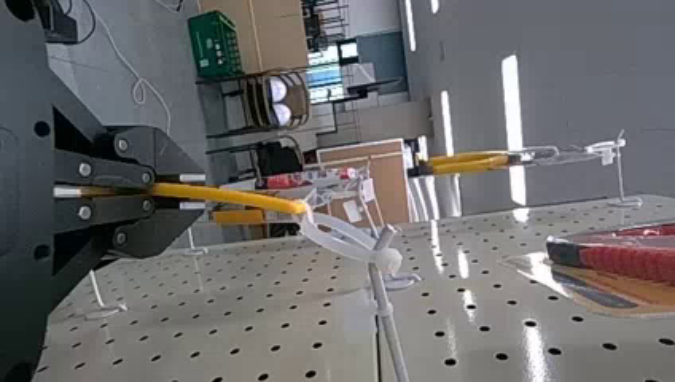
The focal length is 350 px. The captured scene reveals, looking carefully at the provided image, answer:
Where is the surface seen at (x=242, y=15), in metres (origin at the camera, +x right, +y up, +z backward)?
(-0.967, 1.684, -3.318)

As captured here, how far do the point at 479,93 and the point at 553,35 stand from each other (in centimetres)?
137.1

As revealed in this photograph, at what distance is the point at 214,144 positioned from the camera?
3.253 meters

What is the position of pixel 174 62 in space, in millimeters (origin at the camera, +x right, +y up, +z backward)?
(-1318, 991, -2686)

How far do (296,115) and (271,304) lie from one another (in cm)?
316.2

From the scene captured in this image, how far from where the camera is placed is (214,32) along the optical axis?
10.026ft

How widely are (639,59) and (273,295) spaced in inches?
80.45

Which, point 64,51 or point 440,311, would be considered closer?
point 440,311

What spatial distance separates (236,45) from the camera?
130.77 inches

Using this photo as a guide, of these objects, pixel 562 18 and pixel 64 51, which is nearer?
pixel 64 51

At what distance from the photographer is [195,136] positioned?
9.470 ft

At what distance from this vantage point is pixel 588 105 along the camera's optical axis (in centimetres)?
197.5

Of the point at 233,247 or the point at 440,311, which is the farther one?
the point at 233,247

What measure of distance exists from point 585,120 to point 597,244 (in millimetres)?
2339

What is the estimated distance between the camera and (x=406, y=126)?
20.563 ft

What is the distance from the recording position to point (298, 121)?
3357 mm

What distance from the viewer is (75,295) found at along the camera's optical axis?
396mm

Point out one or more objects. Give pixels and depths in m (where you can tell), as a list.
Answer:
- peg hook (386, 319): 0.127 m
- yellow handle (239, 196)
